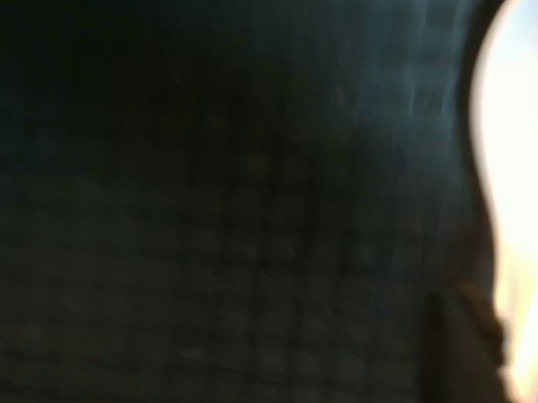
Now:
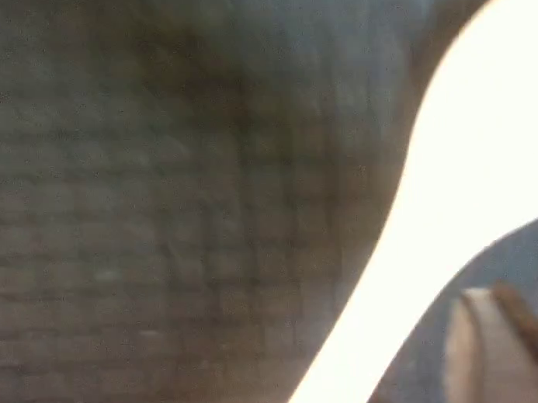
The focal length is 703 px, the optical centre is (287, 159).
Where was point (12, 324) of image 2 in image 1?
[86, 387]
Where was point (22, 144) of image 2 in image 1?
[136, 218]
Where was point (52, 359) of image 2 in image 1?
out of view
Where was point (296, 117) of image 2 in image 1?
[394, 237]
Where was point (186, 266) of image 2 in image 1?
[264, 358]
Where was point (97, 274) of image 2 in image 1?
[178, 351]
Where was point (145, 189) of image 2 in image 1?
[241, 279]
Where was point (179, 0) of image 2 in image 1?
[309, 115]
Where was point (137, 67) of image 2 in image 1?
[257, 168]
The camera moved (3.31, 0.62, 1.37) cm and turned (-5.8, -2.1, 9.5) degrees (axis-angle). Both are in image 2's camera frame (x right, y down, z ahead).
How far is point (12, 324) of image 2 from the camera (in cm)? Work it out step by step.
Same point in image 1: (86, 387)
Lens distortion: small
Corrected for the turn = (86, 387) rotated by (5.8, 2.1, -9.5) degrees = (152, 336)
Disparity in x = 152 - 12 = 140 px
Pixels from centre = 152 - 287 = -135 px
Depth = (focal length · move right - pixels from centre · move ahead) / disparity = (703 · 3.31 - (-135) · 1.37) / 140 = (2326.93 - (-184.95)) / 140 = 2511.88 / 140 = 17.9 cm
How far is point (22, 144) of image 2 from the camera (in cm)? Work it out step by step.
Same point in image 1: (136, 218)
Lens distortion: small
Corrected for the turn = (136, 218) rotated by (5.8, 2.1, -9.5) degrees = (169, 169)
Disparity in x = 169 - 22 = 147 px
Pixels from centre = 169 - 287 = -118 px
Depth = (focal length · move right - pixels from centre · move ahead) / disparity = (703 · 3.31 - (-118) · 1.37) / 147 = (2326.93 - (-161.66)) / 147 = 2488.59 / 147 = 16.9 cm
